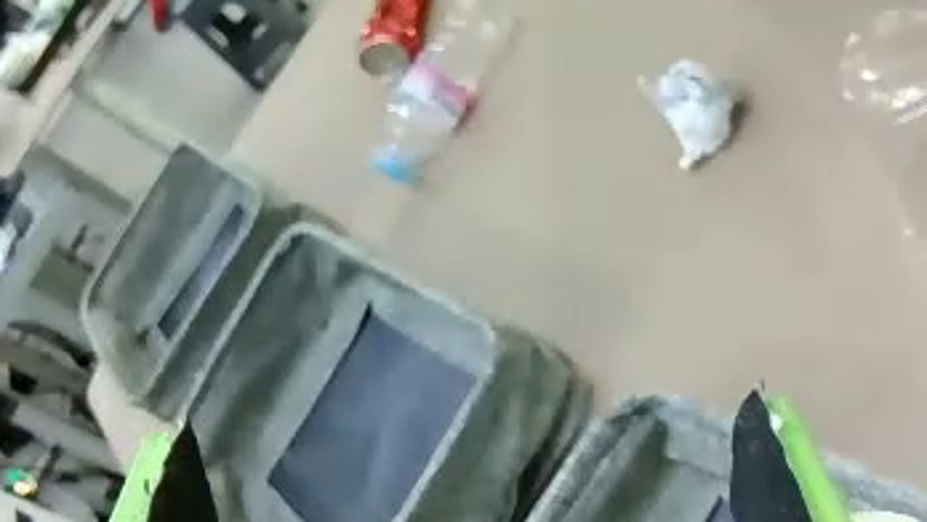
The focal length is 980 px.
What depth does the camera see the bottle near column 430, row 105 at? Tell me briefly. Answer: About 86 centimeters from the camera.
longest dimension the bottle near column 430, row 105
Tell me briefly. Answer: Roughly 19 centimeters.
